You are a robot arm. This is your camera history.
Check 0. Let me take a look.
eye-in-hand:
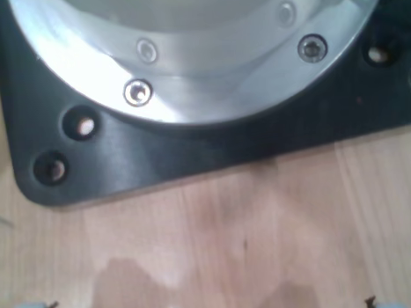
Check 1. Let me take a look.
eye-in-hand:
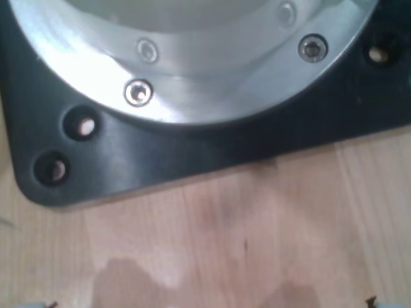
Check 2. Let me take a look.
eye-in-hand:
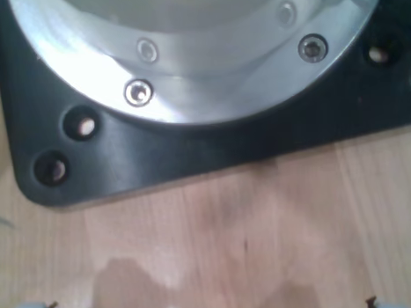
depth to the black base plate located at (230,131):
6.6 inches.
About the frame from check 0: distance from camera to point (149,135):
6.7 inches.
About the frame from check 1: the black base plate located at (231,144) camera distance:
6.6 inches.
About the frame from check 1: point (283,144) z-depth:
6.5 inches.
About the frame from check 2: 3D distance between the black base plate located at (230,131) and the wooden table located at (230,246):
1.4 inches.
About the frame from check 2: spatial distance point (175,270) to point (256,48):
2.9 inches.
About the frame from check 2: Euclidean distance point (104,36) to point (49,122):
1.4 inches.
